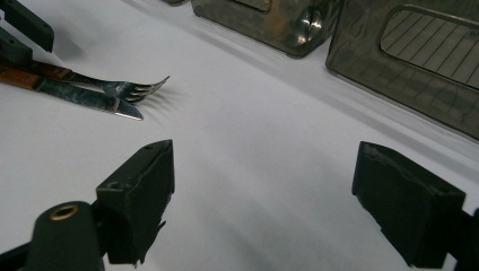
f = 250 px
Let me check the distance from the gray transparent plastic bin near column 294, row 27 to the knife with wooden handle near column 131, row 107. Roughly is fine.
143 millimetres

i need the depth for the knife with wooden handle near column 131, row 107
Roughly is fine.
191 millimetres

